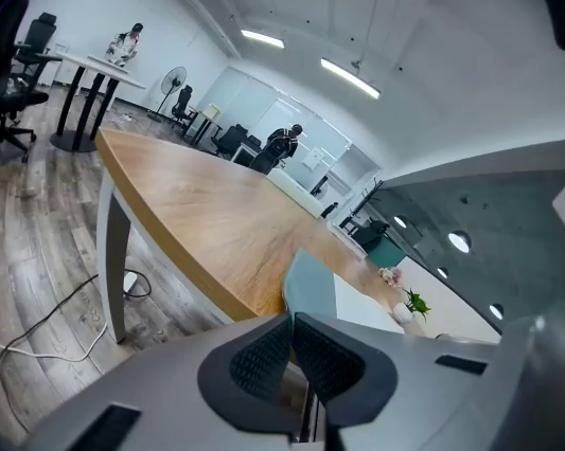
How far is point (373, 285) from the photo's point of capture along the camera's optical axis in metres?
0.455

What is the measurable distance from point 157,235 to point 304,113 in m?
4.212

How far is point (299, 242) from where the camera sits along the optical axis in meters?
0.305

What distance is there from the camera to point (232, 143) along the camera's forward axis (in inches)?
129.65

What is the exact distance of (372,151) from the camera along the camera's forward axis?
3120 millimetres

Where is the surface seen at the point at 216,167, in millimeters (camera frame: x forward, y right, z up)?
(341, -148, 131)

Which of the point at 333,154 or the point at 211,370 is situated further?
the point at 333,154

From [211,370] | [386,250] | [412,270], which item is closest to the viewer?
[211,370]

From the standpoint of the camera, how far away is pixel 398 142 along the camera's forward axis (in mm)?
2723

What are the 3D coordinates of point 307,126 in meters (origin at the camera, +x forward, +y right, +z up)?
(3.384, 0.569, 2.304)

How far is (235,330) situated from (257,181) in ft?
1.573

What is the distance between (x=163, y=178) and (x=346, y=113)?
409.2 cm

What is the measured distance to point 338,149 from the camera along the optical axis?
11.035 ft

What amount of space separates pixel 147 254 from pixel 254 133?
3.691 meters

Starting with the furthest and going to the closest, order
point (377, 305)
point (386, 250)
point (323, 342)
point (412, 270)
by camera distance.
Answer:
point (386, 250) → point (412, 270) → point (377, 305) → point (323, 342)

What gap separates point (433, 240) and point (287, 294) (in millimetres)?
6191

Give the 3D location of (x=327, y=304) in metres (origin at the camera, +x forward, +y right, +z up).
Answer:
(0.168, 0.051, -0.091)

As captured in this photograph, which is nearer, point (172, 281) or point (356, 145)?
point (172, 281)

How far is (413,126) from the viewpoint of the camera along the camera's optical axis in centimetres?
232.2

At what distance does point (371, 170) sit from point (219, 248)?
4.199 m

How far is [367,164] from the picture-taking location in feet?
11.359

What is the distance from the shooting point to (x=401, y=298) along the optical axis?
672 mm
